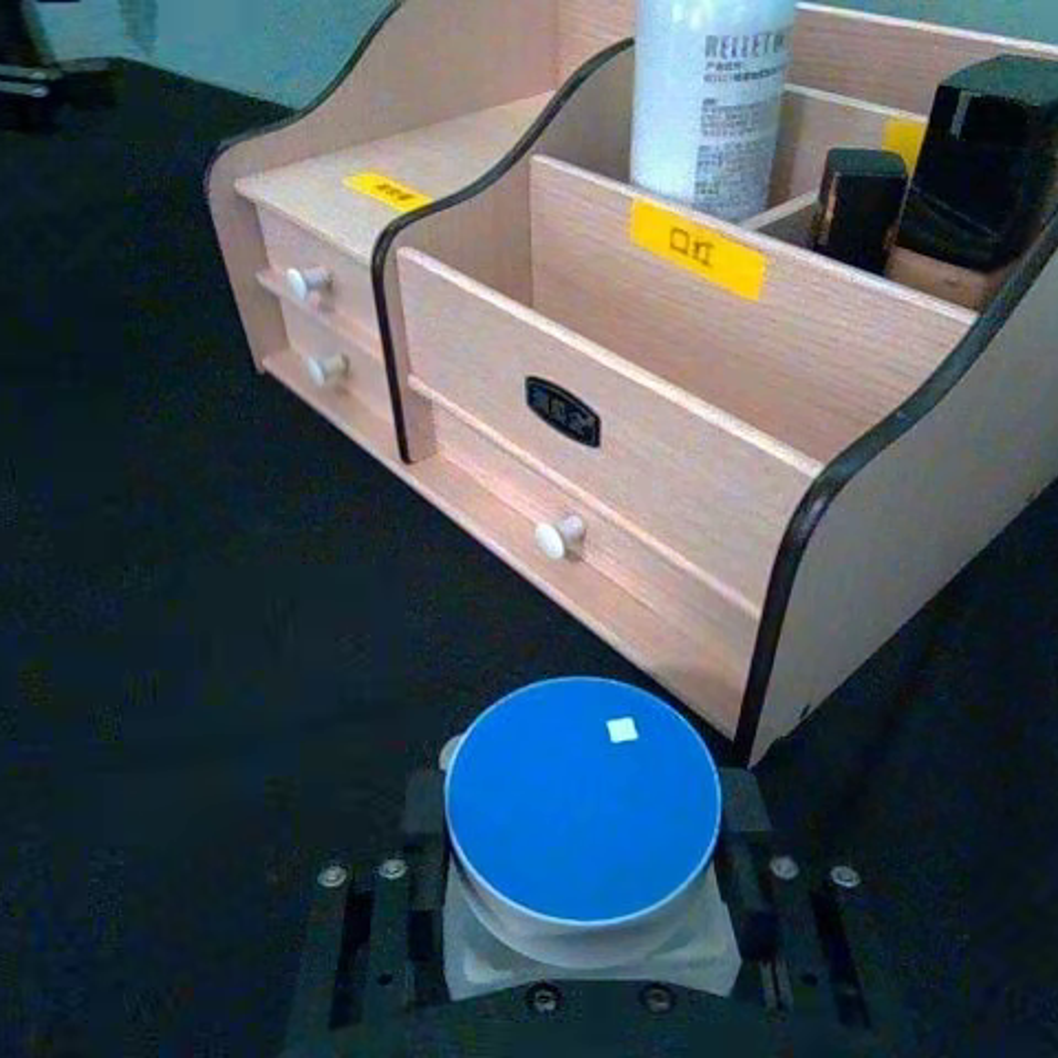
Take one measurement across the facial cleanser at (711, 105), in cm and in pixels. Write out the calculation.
Real span ≈ 4.2 cm
Edge pixels: (634, 99), (779, 112)
Apparent span = √((779 − 634)² + (112 − 99)²) = 146 px
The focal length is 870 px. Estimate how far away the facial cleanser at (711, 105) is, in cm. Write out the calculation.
Distance from the camera = focal length × real span / apparent span = 870 × 4.2 / 146 = 25.0 cm
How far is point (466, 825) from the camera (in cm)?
13.9
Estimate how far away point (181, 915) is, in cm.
20.9
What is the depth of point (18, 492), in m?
0.331
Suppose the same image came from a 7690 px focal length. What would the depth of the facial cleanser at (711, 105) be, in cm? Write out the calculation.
Distance from the camera = focal length × real span / apparent span = 7690 × 4.2 / 146 = 221.2 cm
